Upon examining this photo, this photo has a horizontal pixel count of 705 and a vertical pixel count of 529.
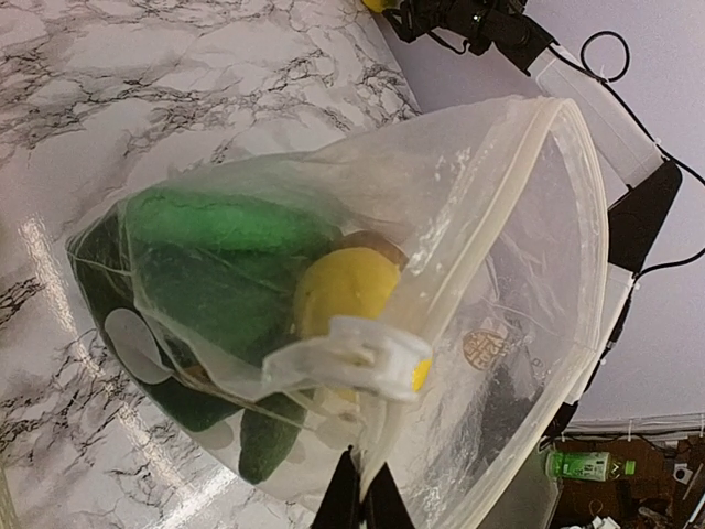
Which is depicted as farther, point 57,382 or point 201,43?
point 201,43

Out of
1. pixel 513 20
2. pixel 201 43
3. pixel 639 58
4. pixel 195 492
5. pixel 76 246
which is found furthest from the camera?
pixel 639 58

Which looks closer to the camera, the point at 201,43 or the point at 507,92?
the point at 201,43

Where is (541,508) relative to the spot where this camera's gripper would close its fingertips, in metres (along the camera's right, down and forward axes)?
(0.420, 0.494, 0.577)

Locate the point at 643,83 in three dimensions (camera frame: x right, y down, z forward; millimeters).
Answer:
(399, -264, 369)

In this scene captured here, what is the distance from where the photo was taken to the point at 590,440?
64.1cm

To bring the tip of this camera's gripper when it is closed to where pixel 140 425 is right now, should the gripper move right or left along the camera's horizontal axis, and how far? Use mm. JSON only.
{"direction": "left", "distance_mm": 153}

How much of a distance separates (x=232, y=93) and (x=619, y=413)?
0.858 m

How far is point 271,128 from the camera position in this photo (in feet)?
1.124

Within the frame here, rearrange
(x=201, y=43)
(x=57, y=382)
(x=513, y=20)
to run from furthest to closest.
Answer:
(x=513, y=20), (x=201, y=43), (x=57, y=382)

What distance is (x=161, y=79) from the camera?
0.863ft

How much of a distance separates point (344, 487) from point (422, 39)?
63.8 cm

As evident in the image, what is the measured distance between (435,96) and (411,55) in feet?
0.273

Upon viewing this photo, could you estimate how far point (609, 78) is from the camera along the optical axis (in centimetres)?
39.8

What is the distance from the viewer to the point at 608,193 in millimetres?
476

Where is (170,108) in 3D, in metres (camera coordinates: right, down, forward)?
(-0.161, -0.139, 0.268)

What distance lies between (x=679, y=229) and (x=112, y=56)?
2.391 feet

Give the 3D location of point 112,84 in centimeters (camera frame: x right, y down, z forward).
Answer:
(-20.1, -15.3, 23.1)

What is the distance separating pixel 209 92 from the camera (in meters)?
0.297

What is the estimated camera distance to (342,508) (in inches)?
2.53

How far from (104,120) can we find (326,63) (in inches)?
11.31

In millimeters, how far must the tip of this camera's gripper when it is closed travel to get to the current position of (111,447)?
208

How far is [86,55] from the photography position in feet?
0.702

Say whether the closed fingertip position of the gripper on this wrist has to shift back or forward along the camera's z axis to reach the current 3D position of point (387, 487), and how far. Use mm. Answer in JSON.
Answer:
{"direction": "back", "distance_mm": 21}

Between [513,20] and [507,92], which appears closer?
[513,20]

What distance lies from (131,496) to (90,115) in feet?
0.927

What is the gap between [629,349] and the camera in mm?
553
